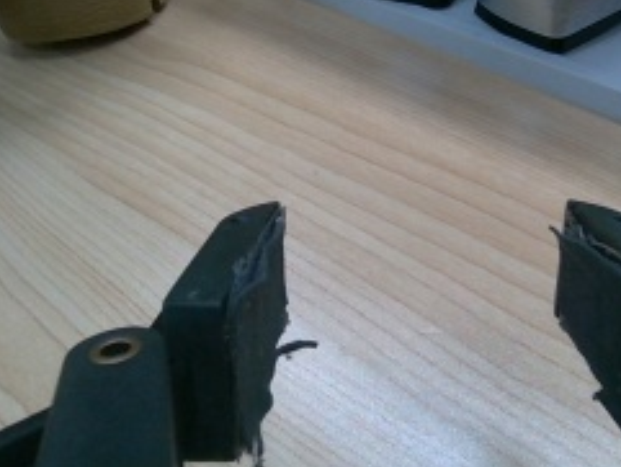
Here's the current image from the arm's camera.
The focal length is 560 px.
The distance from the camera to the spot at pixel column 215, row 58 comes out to 0.27 meters.
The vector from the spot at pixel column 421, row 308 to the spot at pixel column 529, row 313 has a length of 0.03 meters.
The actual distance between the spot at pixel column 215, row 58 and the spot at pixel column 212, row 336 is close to 0.22 meters.
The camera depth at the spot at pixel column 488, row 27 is 0.23 meters.
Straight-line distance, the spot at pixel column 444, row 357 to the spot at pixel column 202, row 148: 0.13 meters.
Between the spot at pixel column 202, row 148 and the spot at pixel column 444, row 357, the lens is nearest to the spot at pixel column 444, row 357.
